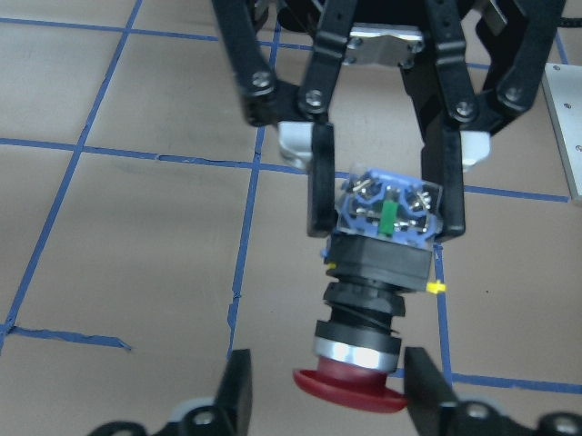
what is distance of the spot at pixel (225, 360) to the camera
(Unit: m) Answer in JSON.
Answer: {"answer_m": 0.452}
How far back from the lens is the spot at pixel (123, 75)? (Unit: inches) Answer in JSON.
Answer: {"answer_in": 24.9}
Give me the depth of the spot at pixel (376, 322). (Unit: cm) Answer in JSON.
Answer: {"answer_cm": 15.0}
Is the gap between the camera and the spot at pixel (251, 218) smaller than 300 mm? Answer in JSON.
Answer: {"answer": false}
